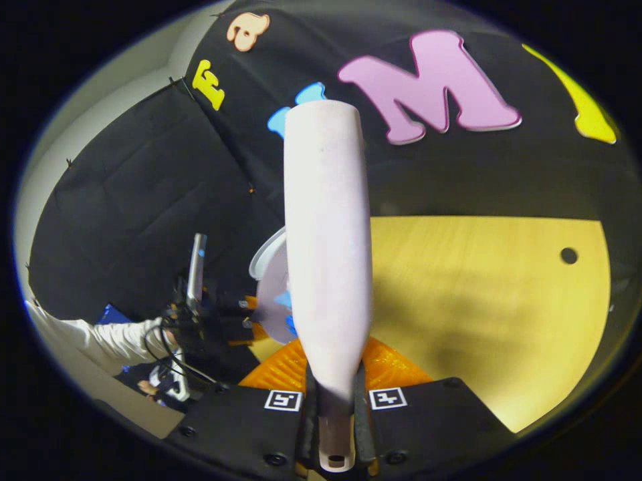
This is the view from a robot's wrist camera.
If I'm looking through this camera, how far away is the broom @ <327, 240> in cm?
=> 8.3cm
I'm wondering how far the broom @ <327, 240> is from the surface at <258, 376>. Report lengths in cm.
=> 7.9cm
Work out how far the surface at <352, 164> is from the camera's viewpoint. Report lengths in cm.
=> 8.6cm
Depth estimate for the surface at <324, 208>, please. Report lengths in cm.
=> 8.4cm
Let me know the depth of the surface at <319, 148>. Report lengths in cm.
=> 8.5cm
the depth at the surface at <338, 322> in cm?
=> 8.2cm
